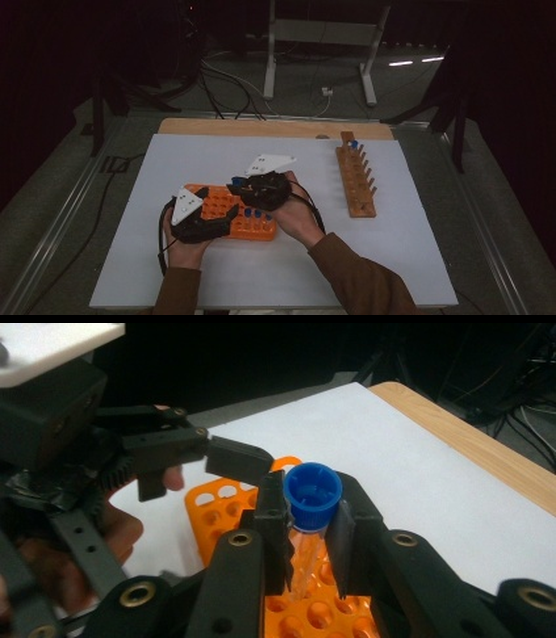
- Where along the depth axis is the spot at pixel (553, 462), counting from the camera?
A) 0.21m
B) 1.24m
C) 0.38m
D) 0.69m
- B
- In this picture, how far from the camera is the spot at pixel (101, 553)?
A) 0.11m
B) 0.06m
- A
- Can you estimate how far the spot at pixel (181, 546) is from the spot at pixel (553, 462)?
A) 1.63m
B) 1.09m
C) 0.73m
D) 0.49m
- A
